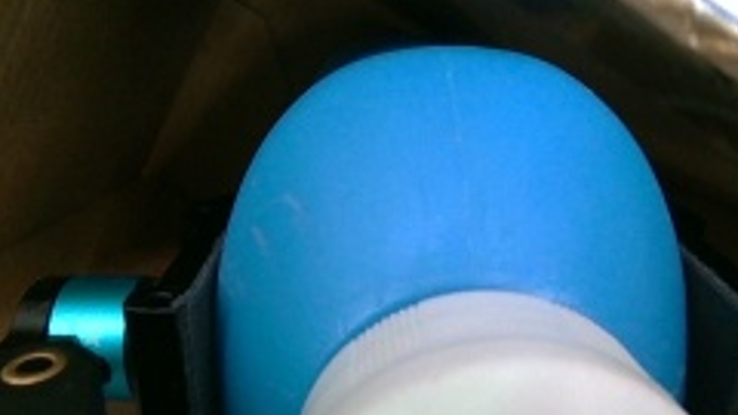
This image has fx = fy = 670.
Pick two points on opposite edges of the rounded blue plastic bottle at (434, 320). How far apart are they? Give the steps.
Physical size: about 5.9 cm
Opposite edges: (219, 323), (680, 318)
Size in pixels = sqrt((680 - 219)^2 + (323 - 318)^2) = 461 px
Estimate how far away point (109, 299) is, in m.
0.083
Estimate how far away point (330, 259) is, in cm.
7.7
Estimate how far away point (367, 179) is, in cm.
8.0
